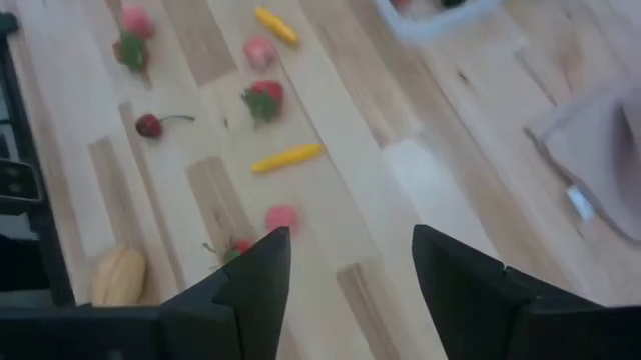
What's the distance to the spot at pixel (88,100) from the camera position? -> 13.8 in
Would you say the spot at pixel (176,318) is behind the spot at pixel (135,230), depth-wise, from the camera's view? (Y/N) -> N
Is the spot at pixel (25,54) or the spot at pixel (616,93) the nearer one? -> the spot at pixel (616,93)
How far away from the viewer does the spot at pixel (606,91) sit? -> 11.0 in
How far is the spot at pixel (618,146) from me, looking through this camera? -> 10.3 in
